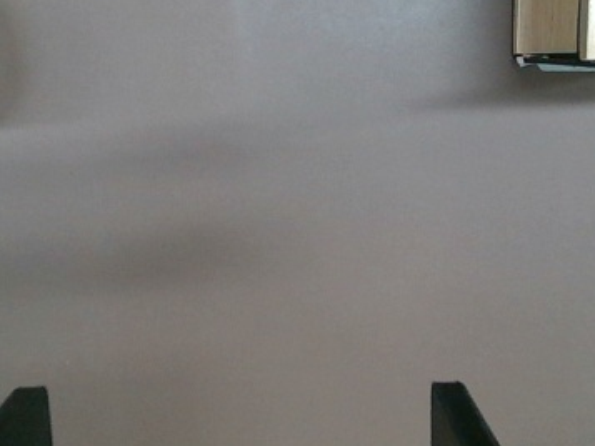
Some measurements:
(1) How far from the point at (159, 366) is the point at (0, 333), in inches? Number only.
Solution: 6.5
(2) How far from the point at (510, 37) is the point at (492, 150), in inches? Number only.
Solution: 4.2
(3) How far from the point at (374, 105) is the point at (457, 441), in inches? Number only.
Solution: 19.6
(4) How far does the camera sit from the point at (145, 348), in inches? Number only.
Solution: 26.0
(5) i need the depth for the point at (457, 441)
Answer in inches. Number only.
Solution: 4.7
(6) Quick one: the point at (159, 366) nearer the lens than the point at (510, 37)?
Solution: no
(7) what is distance of the point at (492, 150) to the camera
Answer in inches. Number only.
Solution: 23.7
